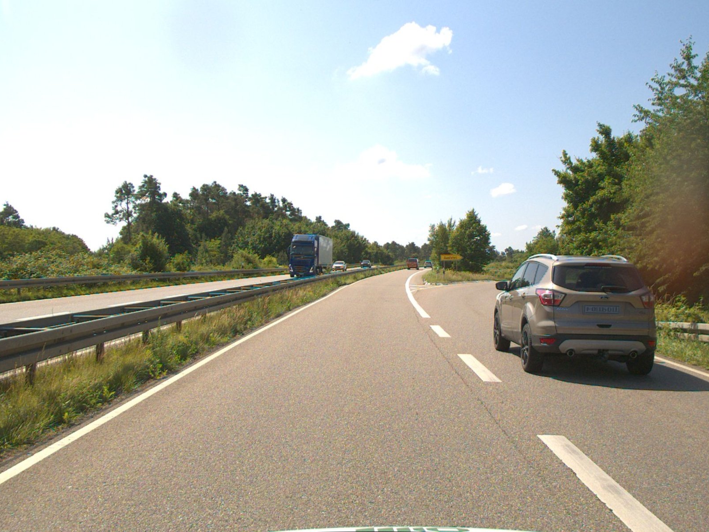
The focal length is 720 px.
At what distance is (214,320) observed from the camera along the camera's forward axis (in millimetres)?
13983

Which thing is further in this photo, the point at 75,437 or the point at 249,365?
the point at 249,365

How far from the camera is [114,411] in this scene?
7.53 meters

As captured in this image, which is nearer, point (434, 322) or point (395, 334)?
point (395, 334)

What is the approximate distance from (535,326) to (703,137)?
713 inches

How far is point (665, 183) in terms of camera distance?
2438cm

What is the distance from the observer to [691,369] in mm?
10793

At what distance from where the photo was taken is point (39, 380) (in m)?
8.08

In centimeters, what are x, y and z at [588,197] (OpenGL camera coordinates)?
(1078, 300, -3271)

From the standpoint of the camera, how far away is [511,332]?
479 inches

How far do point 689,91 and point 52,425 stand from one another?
22.5m

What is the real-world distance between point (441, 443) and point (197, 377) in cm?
463

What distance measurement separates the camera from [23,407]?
6480mm

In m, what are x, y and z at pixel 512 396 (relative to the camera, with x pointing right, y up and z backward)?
(1.88, -1.48, -8.49)

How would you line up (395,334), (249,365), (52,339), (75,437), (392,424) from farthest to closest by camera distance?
1. (395,334)
2. (249,365)
3. (52,339)
4. (392,424)
5. (75,437)

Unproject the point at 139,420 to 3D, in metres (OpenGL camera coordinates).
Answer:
(-2.10, -1.44, -7.07)

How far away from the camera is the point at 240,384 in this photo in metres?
9.23

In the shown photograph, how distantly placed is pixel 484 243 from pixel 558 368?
64.3m

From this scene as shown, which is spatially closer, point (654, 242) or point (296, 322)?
point (296, 322)

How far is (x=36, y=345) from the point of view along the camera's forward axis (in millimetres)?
7322

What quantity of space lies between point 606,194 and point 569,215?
2.53 metres

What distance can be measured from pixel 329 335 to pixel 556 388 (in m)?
7.11

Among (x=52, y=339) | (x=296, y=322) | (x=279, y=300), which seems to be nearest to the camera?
(x=52, y=339)
